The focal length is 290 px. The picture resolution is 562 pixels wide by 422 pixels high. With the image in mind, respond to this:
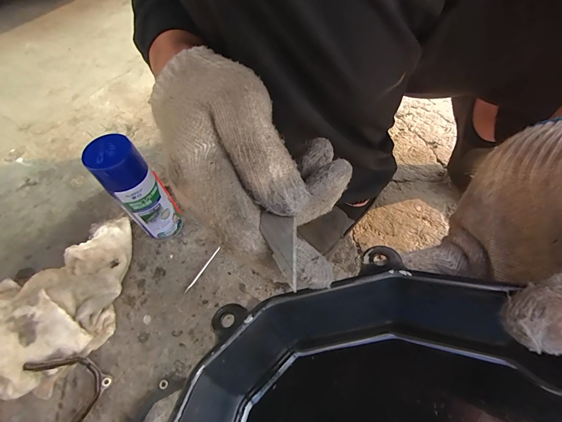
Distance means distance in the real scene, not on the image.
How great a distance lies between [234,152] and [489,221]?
13.8cm

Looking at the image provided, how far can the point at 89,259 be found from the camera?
0.46 m

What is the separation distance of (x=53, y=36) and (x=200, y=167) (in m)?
1.28

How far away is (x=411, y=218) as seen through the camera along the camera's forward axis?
0.53 metres

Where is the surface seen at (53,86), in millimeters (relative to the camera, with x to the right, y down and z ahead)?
(-645, -353, 813)

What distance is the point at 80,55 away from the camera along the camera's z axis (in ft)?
2.96

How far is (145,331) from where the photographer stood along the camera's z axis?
0.44 metres

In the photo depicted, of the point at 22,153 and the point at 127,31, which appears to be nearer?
the point at 22,153

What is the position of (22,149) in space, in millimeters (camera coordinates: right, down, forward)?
(-595, -142, 659)

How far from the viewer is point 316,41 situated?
0.17 meters

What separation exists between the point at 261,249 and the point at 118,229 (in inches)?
18.42

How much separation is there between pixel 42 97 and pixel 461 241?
102.8 cm

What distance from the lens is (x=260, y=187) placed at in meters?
0.14

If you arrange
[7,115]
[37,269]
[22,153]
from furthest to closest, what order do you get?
[7,115], [22,153], [37,269]

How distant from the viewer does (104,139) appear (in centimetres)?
37.0

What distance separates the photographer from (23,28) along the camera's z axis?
1.10 meters

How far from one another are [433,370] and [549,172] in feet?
0.37

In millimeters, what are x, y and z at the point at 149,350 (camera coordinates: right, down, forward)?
(-193, 205, 422)

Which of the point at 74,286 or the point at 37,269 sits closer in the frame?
the point at 74,286

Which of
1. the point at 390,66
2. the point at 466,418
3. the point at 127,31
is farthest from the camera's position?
the point at 127,31

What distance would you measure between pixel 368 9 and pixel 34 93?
100.4 cm

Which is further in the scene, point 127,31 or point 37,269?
point 127,31

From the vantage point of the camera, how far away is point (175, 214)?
0.49 meters
